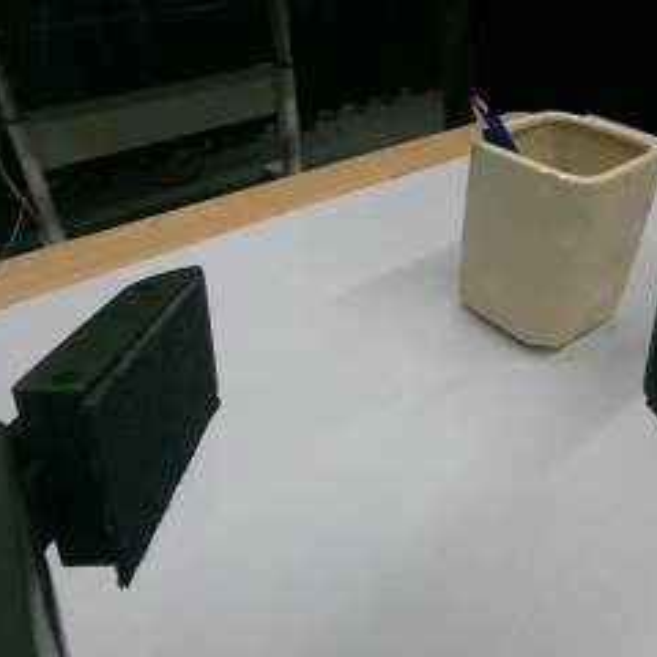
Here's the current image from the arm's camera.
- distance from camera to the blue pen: 13 in
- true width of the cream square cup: 4 in
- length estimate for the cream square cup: 5 in
